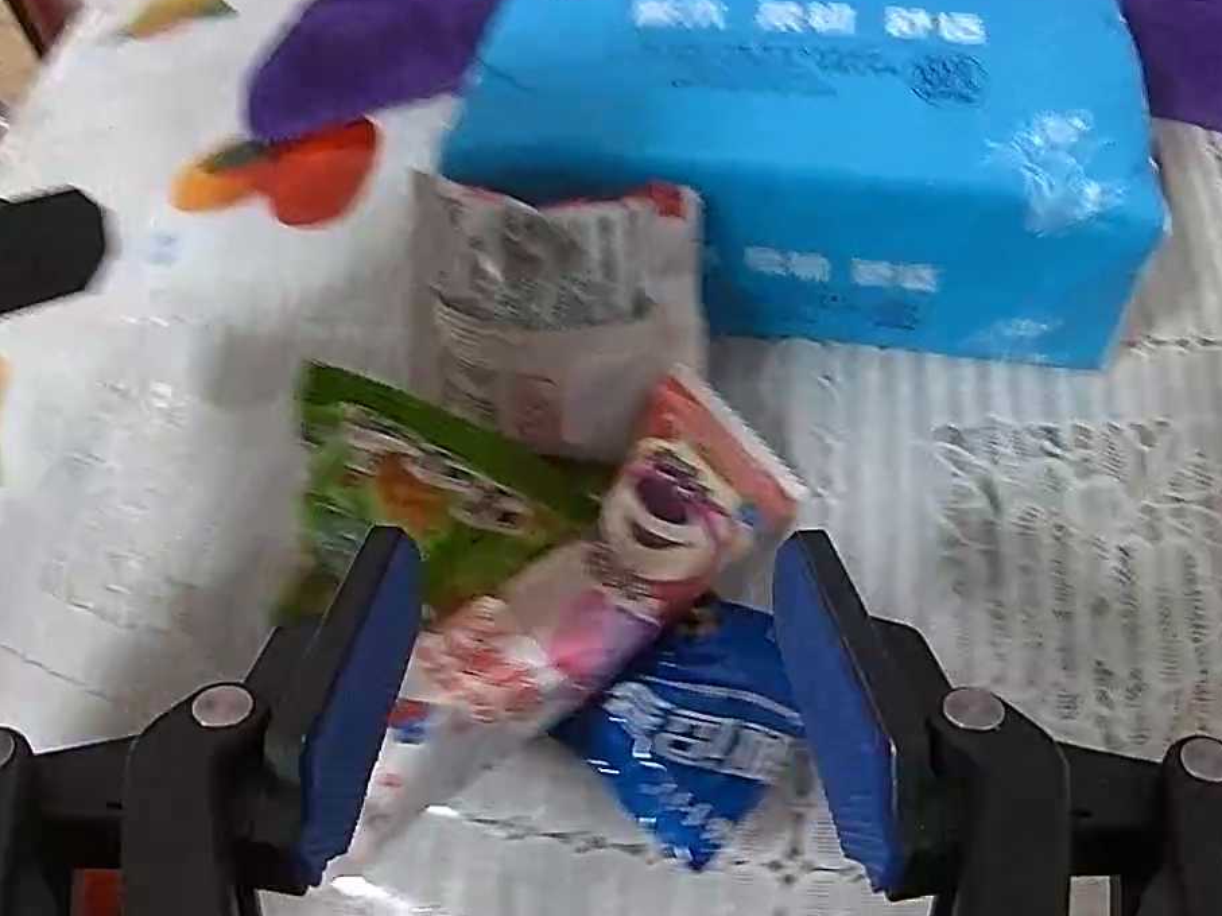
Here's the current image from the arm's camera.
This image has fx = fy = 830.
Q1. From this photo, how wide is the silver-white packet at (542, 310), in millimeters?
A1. 62 mm

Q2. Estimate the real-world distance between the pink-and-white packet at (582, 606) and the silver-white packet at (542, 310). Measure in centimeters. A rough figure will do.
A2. 6 cm

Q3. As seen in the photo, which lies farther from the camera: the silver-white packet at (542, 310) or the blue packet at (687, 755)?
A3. The silver-white packet

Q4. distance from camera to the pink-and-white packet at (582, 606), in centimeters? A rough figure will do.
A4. 14 cm

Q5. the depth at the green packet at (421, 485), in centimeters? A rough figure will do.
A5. 16 cm

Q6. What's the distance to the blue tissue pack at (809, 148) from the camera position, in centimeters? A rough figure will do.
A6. 15 cm

